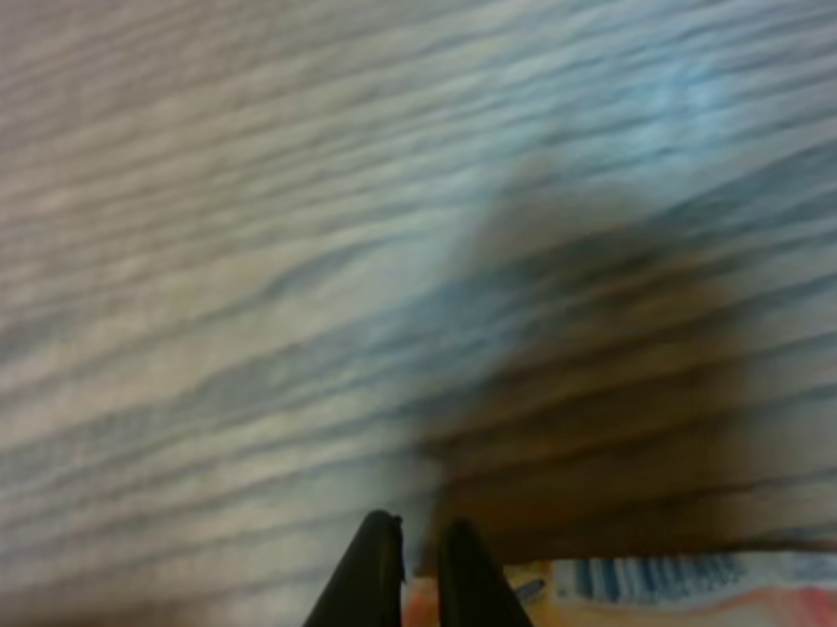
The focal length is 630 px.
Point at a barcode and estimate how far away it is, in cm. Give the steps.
Position in the image: (620, 581)
Endpoints: (556, 583), (745, 577)
Span in the image = √((745 - 556)² + (583 - 577)²) = 189 px
Actual span ≈ 3.1 cm
Distance = focal length · actual span / span in the image = 630 · 3.1 / 189 = 10.3 cm
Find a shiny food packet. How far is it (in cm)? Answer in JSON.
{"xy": [756, 608], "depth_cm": 10.0}
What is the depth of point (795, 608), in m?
0.10
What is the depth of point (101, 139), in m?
0.13
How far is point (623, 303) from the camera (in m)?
0.10
